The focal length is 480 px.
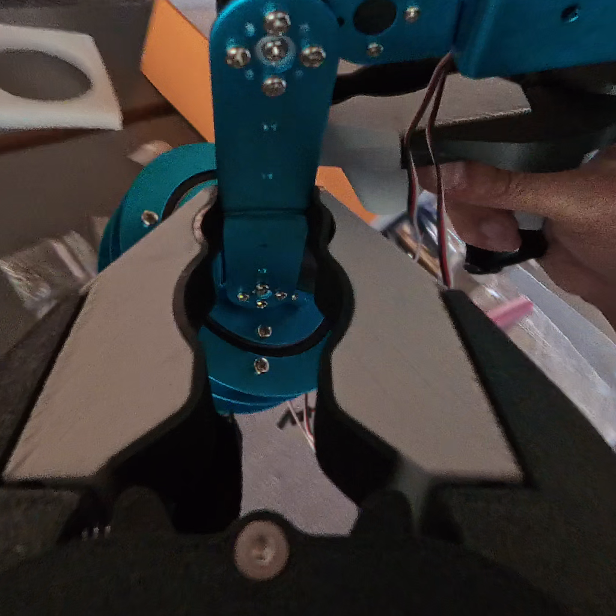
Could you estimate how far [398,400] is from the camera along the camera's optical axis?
0.252 feet

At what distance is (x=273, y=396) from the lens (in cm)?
17.1

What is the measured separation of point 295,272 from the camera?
0.151m

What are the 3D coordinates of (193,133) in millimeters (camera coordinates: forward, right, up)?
(449, -115, 176)

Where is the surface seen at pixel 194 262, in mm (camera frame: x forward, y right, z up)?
(99, -24, 11)

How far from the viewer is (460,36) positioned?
0.091 m

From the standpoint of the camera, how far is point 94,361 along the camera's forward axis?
0.255ft

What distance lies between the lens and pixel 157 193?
6.44 inches

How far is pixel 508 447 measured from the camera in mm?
72

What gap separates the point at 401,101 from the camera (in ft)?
0.517

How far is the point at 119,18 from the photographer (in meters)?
0.483

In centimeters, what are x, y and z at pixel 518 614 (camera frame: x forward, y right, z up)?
(5.4, 2.0, -2.9)
